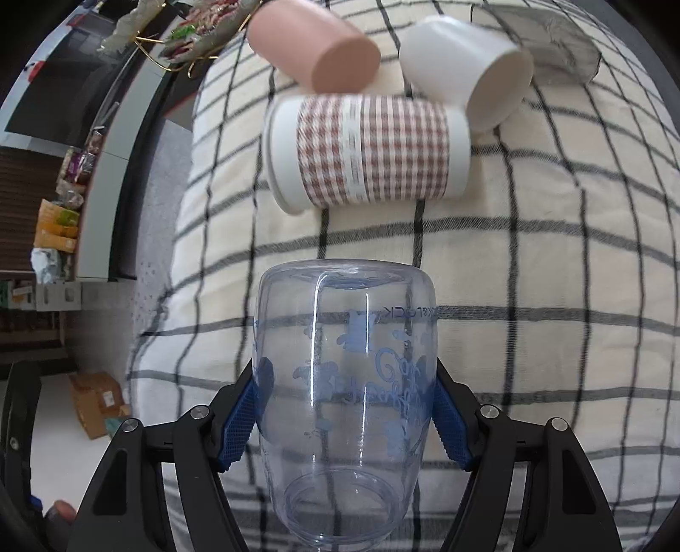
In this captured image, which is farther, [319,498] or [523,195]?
[523,195]

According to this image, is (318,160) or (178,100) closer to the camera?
(318,160)

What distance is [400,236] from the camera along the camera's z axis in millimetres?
150

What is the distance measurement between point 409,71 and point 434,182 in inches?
3.29

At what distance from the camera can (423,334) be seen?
9.1 centimetres

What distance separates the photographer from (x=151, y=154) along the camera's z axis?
108.5cm

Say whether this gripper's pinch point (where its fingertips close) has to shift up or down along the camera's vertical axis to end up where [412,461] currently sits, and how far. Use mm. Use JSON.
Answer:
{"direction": "down", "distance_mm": 31}

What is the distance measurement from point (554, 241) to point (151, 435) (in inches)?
8.41

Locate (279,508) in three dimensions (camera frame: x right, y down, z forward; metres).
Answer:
(-0.028, 0.092, 0.081)

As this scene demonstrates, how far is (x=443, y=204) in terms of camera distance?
0.14 meters

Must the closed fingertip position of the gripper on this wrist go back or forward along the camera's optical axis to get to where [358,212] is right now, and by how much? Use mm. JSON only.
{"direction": "forward", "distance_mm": 29}

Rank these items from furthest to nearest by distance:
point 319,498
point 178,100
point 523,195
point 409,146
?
point 178,100, point 523,195, point 409,146, point 319,498

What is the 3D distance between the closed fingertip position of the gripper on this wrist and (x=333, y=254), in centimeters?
7.0

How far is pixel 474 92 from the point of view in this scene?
0.286ft

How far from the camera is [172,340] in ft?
0.69

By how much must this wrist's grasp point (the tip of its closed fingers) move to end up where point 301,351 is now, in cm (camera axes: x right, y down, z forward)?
(-1.5, -1.7, -4.6)

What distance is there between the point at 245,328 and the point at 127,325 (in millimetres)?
1544

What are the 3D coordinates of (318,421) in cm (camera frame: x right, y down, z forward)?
(-0.9, 4.3, 8.0)

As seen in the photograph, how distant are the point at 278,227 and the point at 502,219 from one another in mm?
147

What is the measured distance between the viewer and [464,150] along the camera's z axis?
9.5cm

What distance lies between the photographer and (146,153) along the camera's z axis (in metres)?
1.05

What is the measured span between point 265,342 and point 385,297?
0.148 feet

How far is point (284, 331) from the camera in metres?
0.09

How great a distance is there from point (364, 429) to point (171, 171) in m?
1.43

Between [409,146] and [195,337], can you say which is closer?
[409,146]

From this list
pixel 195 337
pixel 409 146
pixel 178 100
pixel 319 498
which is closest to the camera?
pixel 319 498

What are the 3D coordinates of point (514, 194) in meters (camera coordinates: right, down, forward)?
(0.102, -0.059, 0.125)
